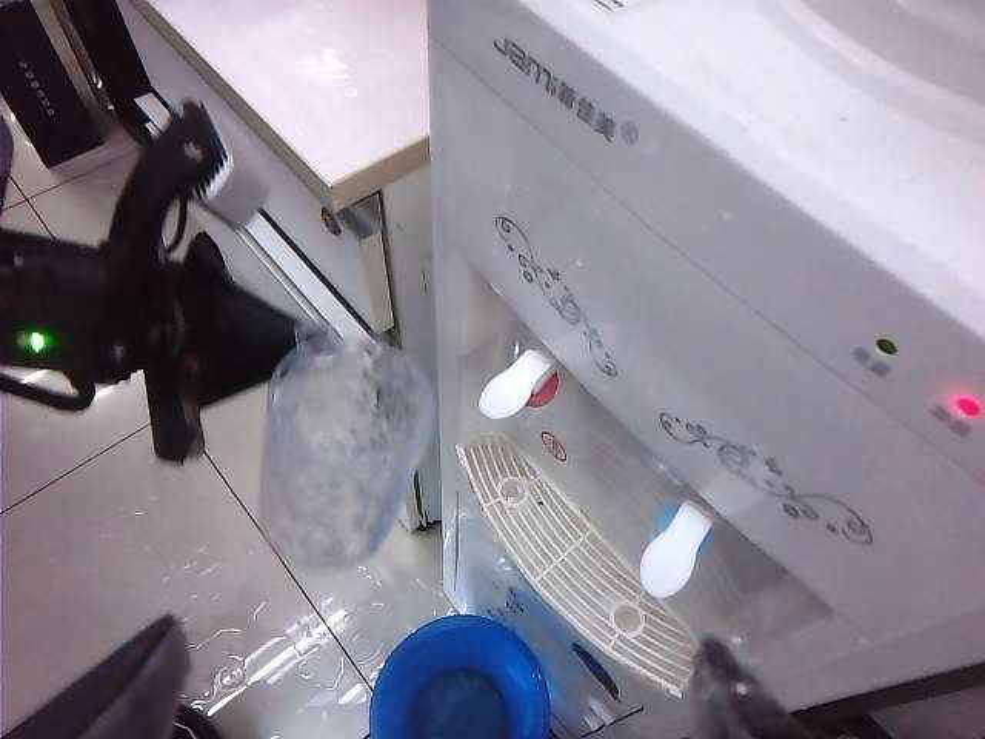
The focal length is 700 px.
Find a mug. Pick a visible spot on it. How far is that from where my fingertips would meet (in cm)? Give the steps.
Where the fingertips would meet: pixel (435, 639), depth: about 9.6 cm
Mug: pixel (343, 447), depth: about 31.1 cm
Ahead = object depth - fingertip depth = 31.1 - 9.6 = 21.5 cm
Right of the fingertips: about -6.1 cm
Down from the fingertips: about -0.2 cm
Straight-line distance = sqrt(ahead^2 + right^2 + down^2) = sqrt(21.5^2 + (-6.1)^2 + (-0.2)^2) = 22.3 cm
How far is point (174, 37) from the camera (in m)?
0.540
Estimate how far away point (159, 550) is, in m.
1.048
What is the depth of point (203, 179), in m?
0.269
